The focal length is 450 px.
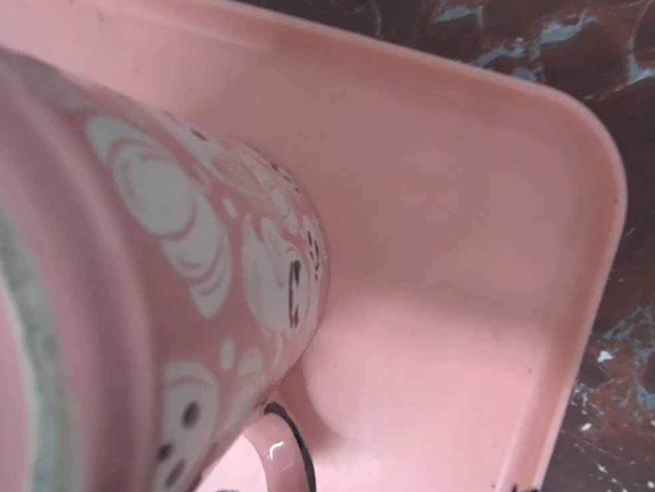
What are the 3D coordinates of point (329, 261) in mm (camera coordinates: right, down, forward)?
(1, 5, 161)

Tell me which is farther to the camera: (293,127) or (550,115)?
(293,127)

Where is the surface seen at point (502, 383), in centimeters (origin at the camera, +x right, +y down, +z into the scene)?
(6.3, 4.5, 15.3)

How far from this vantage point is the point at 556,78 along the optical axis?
147 millimetres

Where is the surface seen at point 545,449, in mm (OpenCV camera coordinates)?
(72, 63, 140)

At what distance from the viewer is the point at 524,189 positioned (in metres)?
0.148

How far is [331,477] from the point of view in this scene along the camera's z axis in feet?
0.547

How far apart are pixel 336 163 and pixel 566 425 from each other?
0.394ft

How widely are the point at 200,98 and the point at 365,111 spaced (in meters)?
0.060

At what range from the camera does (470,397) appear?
155 mm

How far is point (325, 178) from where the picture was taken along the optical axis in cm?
16.0

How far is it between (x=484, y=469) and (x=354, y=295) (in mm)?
75

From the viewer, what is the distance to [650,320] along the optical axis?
0.146 metres

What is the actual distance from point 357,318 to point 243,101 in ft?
0.271

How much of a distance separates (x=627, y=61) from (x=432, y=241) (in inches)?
3.36

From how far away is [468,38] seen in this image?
15.1 centimetres

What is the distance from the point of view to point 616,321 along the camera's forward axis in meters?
0.148

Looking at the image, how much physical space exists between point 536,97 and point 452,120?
0.089 feet

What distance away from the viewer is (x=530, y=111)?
5.56 inches
